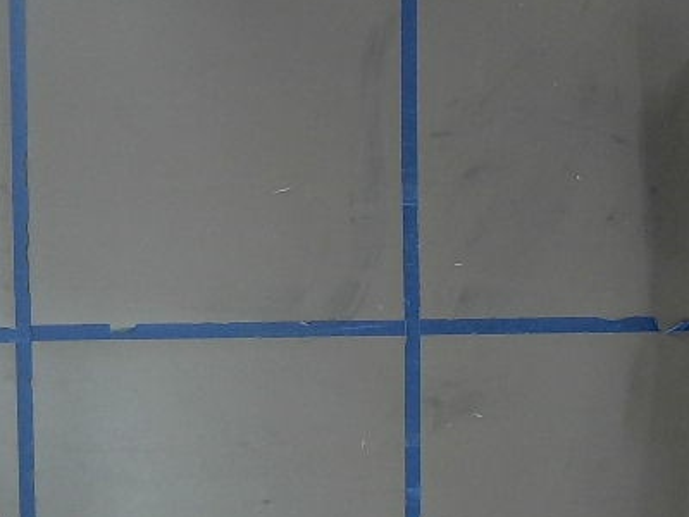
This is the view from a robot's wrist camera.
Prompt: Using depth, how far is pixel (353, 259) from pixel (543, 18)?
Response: approx 0.187 m

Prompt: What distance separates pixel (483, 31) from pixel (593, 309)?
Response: About 0.184 m.

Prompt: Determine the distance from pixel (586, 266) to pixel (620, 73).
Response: 0.120 m

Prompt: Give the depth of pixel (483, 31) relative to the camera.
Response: Maybe 0.504 m.

